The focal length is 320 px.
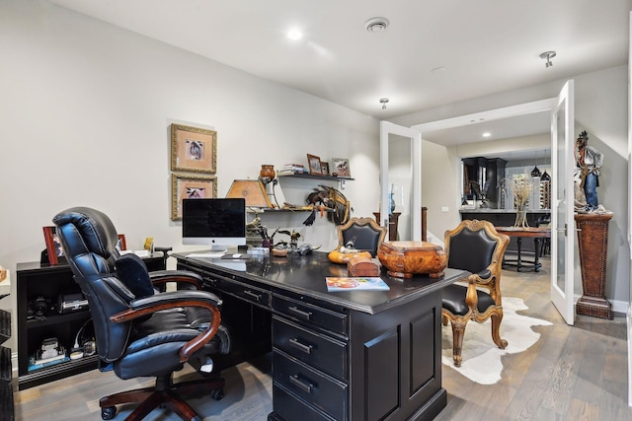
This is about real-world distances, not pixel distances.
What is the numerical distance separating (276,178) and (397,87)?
1.96 m

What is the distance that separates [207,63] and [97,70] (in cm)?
104

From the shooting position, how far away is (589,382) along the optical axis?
7.00ft

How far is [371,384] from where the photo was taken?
1.40 m

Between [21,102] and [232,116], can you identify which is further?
[232,116]

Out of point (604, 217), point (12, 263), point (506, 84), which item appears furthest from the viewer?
point (506, 84)

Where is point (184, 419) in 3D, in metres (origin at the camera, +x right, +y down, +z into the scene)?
(-0.68, 1.07, 1.66)

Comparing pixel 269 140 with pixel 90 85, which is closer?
pixel 90 85

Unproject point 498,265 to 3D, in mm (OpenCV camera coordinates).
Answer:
(1440, 437, 2561)

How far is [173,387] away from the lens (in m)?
1.85

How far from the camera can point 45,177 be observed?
2424 millimetres

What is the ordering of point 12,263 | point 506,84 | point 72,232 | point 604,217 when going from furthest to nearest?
point 506,84 → point 604,217 → point 12,263 → point 72,232

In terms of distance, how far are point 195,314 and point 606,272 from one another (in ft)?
14.4

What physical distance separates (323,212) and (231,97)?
70.6 inches

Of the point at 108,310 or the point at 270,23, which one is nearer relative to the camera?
the point at 108,310

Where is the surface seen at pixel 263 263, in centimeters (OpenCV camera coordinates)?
(-35, 35, 216)

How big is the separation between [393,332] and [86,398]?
6.43 ft

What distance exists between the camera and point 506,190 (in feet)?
29.4

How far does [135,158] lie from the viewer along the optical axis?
2873 millimetres

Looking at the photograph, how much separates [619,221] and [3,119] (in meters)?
5.75

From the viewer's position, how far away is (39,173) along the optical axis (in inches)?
94.6

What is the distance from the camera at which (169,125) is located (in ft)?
10.1

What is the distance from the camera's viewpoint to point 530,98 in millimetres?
4156
